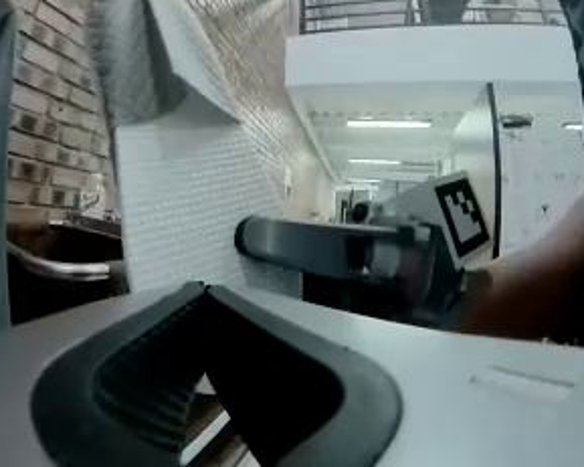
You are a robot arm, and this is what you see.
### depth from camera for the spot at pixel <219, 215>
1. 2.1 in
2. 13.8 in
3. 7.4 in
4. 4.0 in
3

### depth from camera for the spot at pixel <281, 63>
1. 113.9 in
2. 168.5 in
1

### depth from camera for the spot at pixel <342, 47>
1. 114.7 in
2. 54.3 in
1

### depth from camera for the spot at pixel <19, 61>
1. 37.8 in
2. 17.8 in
2

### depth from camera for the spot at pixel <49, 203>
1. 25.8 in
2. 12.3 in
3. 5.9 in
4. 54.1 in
1

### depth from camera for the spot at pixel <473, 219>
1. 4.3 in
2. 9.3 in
2

